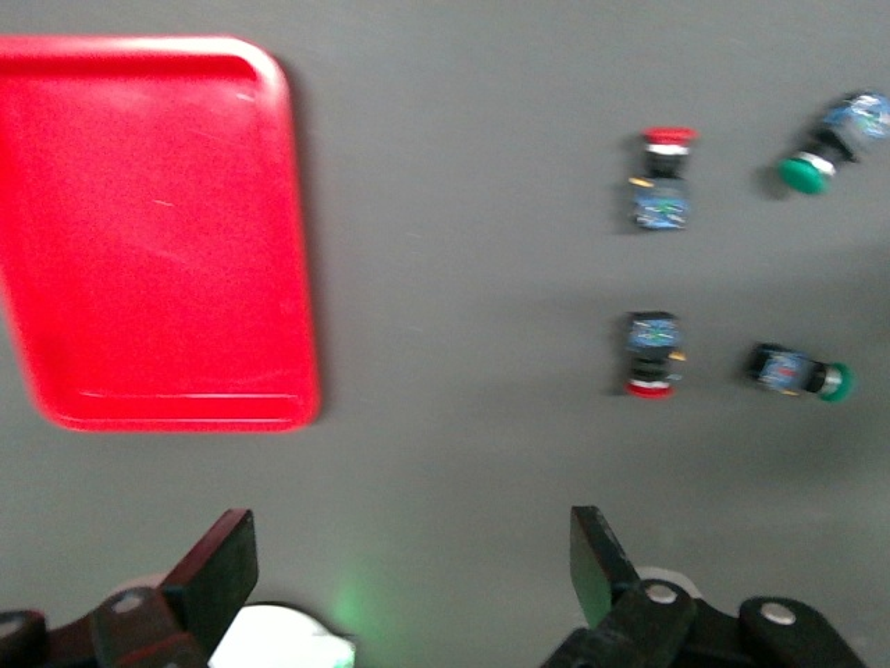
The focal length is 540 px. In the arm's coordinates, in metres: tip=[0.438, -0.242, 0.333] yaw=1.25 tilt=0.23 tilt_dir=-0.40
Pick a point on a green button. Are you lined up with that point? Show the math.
Green button: at (796, 170)
Where the gripper would land: (444, 291)
Error right in the image ~ 0.284 m
Error up in the image ~ 0.102 m
Image right, in the arm's axes = (cos(yaw), sin(yaw)) = (cos(1.25), sin(1.25)) = (0.315, 0.949)
Image up, in the arm's axes = (-sin(yaw), cos(yaw)) = (-0.949, 0.315)
Move = error right * image right + error up * image up = 0.284 * (0.315, 0.949) + 0.102 * (-0.949, 0.315) = (-0.007, 0.302) m
Goal = tip + move = (0.438, -0.242) + (-0.007, 0.302) = (0.431, 0.060) m
Distance to move = sqrt((-0.007)**2 + 0.302**2) = 0.302 m
Lined up (within 0.02 m)? 0.302 >= 0.02, so no
